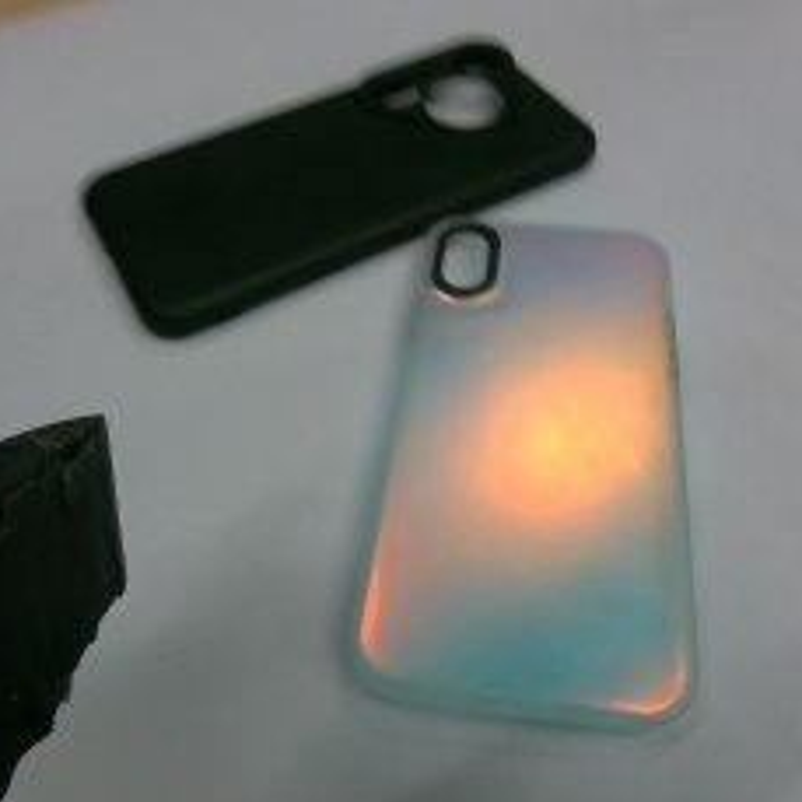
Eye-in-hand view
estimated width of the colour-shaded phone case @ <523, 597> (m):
0.077
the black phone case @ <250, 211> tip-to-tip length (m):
0.160
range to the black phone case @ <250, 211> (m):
0.240
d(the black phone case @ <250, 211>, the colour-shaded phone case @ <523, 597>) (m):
0.146
